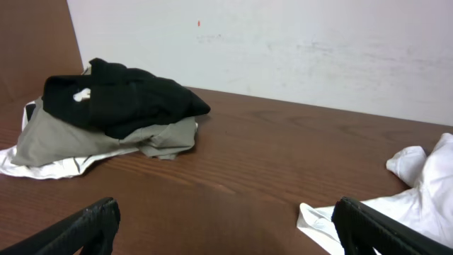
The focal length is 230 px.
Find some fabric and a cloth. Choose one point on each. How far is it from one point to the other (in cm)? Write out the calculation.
Fabric: at (54, 141), depth: about 32.0 cm
Cloth: at (137, 100), depth: about 34.1 cm
Difference in the image plane: about 12.6 cm
Depth difference = 34.1 - 32.0 = 2.1 cm
Distance = sqrt(difference in the image plane^2 + depth difference^2) = sqrt(12.6^2 + 2.1^2) = 12.8 cm
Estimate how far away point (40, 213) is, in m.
0.27
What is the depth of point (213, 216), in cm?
28.9
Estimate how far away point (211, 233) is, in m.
0.27
